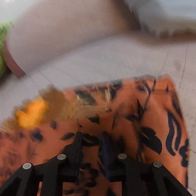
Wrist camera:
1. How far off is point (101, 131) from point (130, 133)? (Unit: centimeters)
They're about 3.3 centimeters apart.
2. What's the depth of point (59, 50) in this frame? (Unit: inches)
Close to 12.3 inches.
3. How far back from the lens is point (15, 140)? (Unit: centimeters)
Roughly 15.0 centimeters from the viewpoint.
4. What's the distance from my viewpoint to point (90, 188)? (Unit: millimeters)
Close to 89 millimeters.
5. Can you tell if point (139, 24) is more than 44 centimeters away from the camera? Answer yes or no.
no
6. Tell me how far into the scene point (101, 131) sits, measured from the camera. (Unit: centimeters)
Somewhere near 11.6 centimeters.
